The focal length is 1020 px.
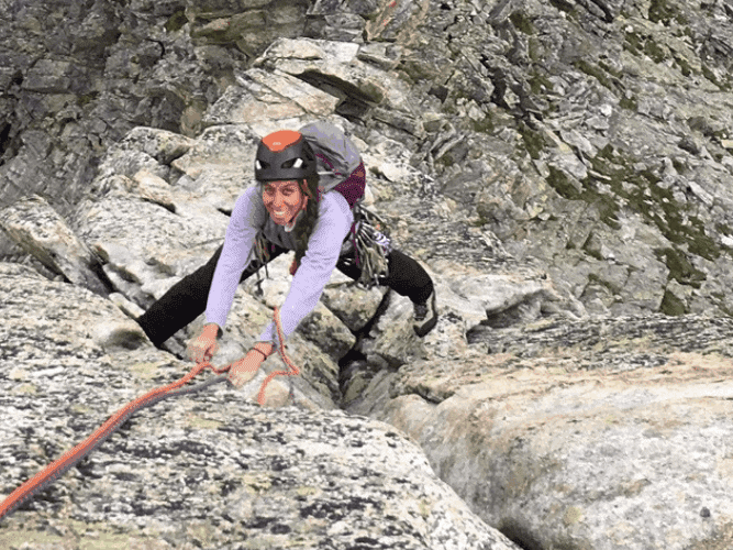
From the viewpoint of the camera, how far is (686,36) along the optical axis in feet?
92.4

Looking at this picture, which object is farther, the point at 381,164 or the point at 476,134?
the point at 476,134

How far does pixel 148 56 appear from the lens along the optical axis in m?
30.4

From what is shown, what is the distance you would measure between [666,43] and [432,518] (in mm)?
23450

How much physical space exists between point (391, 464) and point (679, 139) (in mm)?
19267

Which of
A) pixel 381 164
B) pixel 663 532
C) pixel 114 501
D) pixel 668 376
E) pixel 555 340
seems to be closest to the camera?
pixel 114 501

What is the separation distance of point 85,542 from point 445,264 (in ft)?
28.2

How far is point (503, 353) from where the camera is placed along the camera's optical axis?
10699 mm

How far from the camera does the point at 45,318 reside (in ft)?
28.9

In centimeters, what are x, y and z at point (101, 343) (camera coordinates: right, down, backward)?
(-224, 58, -840)

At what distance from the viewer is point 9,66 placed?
3556 cm

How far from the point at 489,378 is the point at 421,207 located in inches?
235

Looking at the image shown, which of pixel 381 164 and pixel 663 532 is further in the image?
pixel 381 164

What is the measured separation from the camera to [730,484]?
23.4ft

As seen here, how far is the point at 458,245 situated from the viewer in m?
14.0

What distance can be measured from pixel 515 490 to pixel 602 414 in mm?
994

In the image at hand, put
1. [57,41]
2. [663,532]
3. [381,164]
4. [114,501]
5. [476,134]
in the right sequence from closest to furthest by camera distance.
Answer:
[114,501] < [663,532] < [381,164] < [476,134] < [57,41]

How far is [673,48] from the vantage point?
89.9 ft

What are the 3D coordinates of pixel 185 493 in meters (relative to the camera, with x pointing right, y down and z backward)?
(-1.09, 1.31, -6.02)

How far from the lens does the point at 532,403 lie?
8677 millimetres

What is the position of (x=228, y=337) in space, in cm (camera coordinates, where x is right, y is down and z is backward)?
(-144, 64, -1045)

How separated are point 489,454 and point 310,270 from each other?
205 centimetres

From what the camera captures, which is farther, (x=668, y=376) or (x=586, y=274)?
(x=586, y=274)
